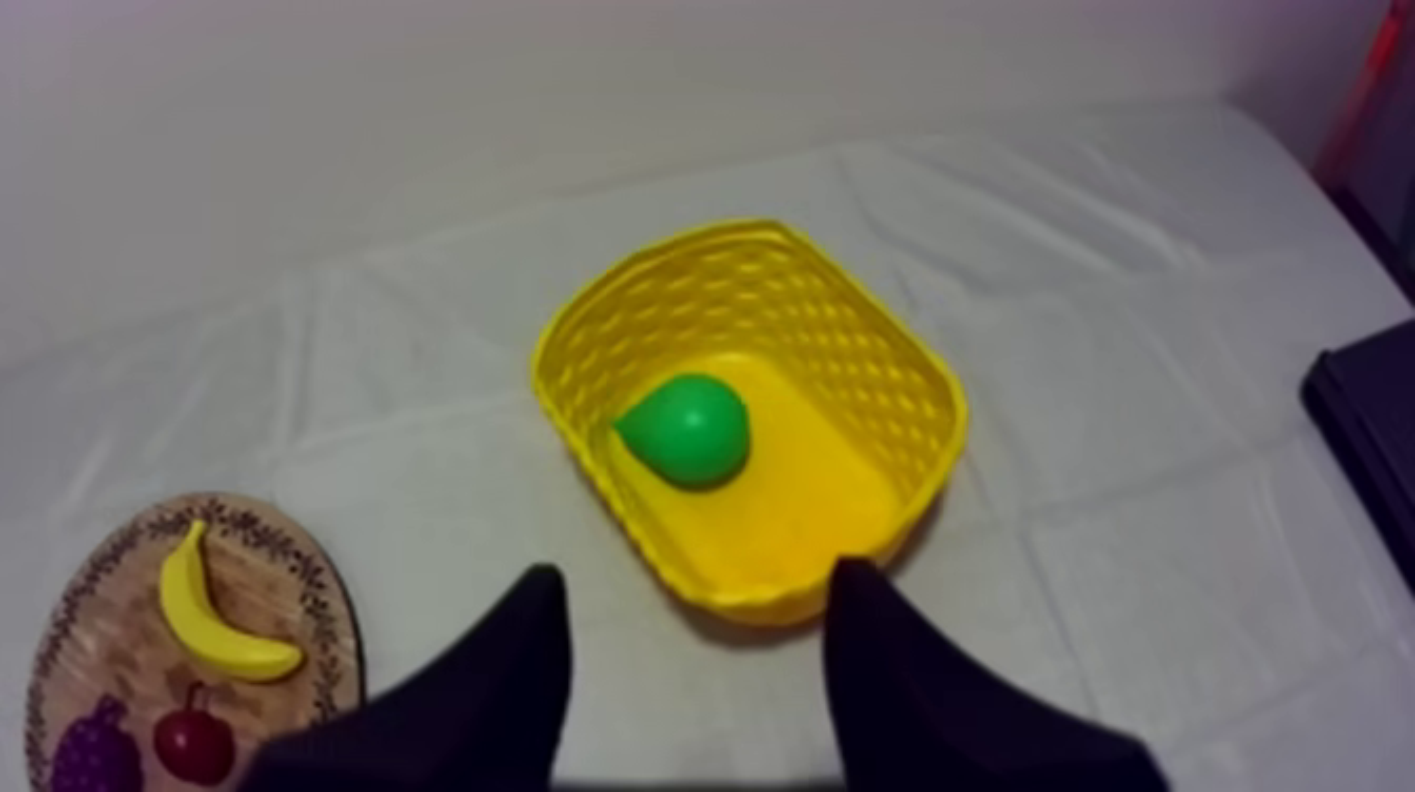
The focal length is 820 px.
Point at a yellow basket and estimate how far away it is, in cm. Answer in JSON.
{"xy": [729, 304], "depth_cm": 51.2}
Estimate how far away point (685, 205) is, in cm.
63.1
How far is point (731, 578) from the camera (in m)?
0.458
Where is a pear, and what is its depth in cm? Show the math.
Position in the image: (685, 432)
Opposite edges: (657, 388), (728, 479)
Size in the image = sqrt((728 - 657)^2 + (479 - 388)^2) = 115 px
Actual size: about 6.8 cm
Depth = focal length * actual size / size in the image = 820 * 6.8 / 115 = 48.5 cm
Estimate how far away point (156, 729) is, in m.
0.376
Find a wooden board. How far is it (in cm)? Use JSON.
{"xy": [110, 649], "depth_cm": 43.9}
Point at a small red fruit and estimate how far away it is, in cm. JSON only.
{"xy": [194, 740], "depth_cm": 37.6}
